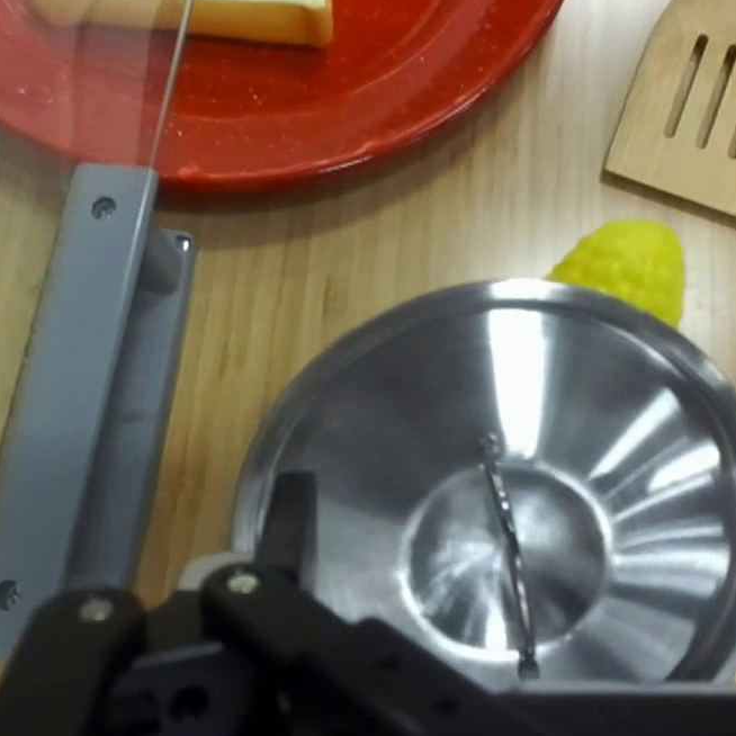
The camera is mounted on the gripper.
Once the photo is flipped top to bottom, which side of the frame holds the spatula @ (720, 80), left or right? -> Right
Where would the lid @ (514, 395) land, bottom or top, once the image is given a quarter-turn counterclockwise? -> Top
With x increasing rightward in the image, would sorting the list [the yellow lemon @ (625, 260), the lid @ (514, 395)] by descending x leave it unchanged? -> Yes
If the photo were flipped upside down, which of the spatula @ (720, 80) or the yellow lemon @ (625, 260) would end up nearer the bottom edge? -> The spatula
